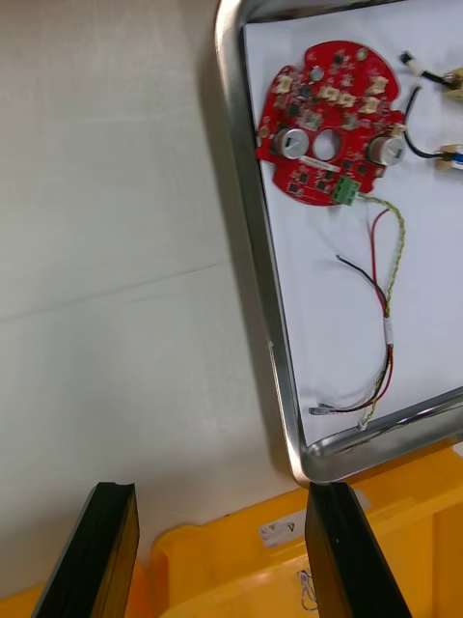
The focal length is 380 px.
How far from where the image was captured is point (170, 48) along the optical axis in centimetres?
20.6

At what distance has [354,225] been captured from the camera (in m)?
0.27

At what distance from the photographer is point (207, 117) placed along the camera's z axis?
222mm

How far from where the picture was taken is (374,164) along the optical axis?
0.25 metres

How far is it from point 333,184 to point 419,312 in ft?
0.44

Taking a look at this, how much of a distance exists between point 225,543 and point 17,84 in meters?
0.34

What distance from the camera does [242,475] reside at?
0.32 metres

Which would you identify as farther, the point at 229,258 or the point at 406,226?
the point at 406,226

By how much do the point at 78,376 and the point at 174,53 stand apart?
0.660ft

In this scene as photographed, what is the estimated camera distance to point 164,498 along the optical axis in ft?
0.98

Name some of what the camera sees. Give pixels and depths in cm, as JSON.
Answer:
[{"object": "yellow plastic bin", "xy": [405, 521], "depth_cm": 28.3}, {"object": "round red circuit board", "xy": [322, 122], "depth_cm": 23.1}, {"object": "shiny rectangular metal tray", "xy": [253, 240], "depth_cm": 25.2}]

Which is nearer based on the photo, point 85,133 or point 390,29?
point 85,133

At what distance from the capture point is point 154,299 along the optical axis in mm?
248

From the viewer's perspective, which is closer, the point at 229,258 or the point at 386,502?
the point at 229,258

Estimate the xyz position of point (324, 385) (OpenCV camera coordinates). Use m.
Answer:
(0.082, 0.062, 0.307)

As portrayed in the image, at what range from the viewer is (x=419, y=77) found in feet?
0.81

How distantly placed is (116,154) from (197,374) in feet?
0.50

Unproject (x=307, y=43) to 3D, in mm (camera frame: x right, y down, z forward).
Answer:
(50, -157, 223)
